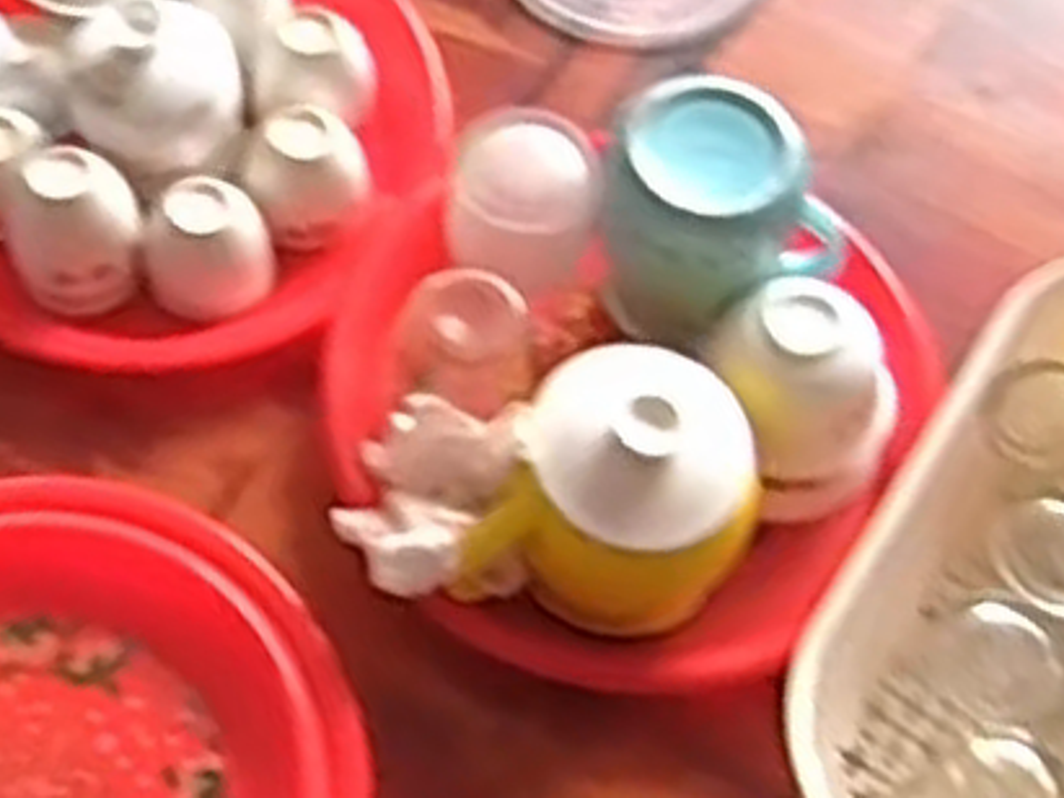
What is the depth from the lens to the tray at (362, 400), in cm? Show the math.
Edges: (317, 392), (942, 392)
True span across the view ~ 24.9 cm
Apparent span = 942 - 317 = 625 px
Focal length ~ 1800 px
Distance = focal length * true span / apparent span = 1800 * 24.9 / 625 = 71.7 cm
